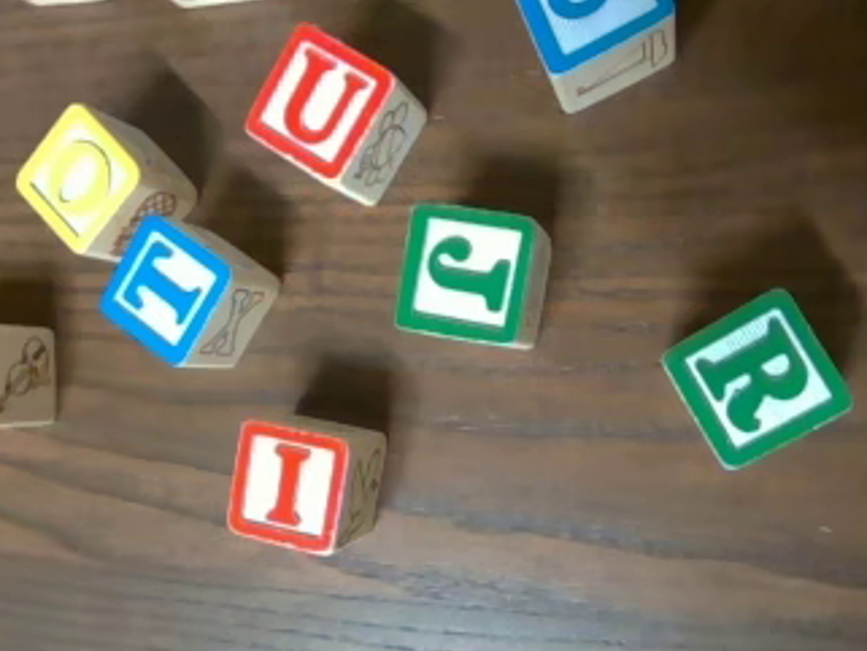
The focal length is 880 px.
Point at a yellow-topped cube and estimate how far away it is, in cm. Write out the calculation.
Location: (103, 182)
Edges: (57, 232), (150, 139)
Apparent span = sqrt((150 - 57)^2 + (232 - 139)^2) = 132 px
Real span: about 3.7 cm
Depth = focal length * real span / apparent span = 880 * 3.7 / 132 = 24.7 cm
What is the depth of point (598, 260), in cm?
22.5
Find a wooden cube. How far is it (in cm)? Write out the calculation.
Location: (306, 474)
Edges: (236, 476), (380, 496)
Apparent span = sqrt((380 - 236)^2 + (496 - 476)^2) = 145 px
Real span: about 3.9 cm
Depth = focal length * real span / apparent span = 880 * 3.9 / 145 = 23.7 cm
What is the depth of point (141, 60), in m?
0.259
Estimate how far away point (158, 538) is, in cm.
26.7
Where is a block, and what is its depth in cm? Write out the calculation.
Location: (336, 117)
Edges: (271, 76), (403, 155)
Apparent span = sqrt((403 - 271)^2 + (155 - 76)^2) = 154 px
Real span: about 3.8 cm
Depth = focal length * real span / apparent span = 880 * 3.8 / 154 = 21.7 cm
